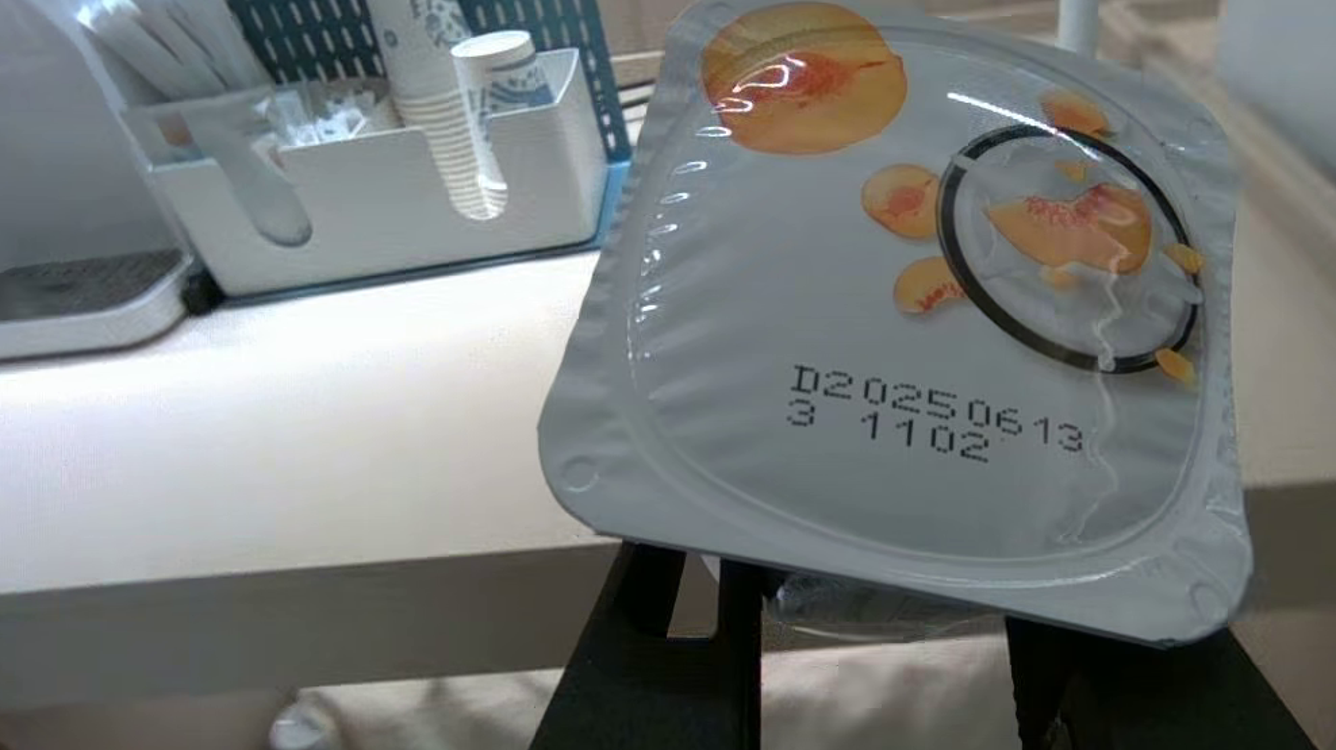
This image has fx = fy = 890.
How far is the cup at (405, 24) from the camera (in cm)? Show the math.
Physical size ≈ 5.9 cm
Endpoints: (375, 33), (460, 9)
Apparent size = √((460 − 375)² + (33 − 9)²) = 88 px
Depth = focal length × physical size / apparent size = 890 × 5.9 / 88 = 59.7 cm
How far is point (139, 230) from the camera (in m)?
0.65
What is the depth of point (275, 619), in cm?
43.8
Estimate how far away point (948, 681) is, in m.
0.67
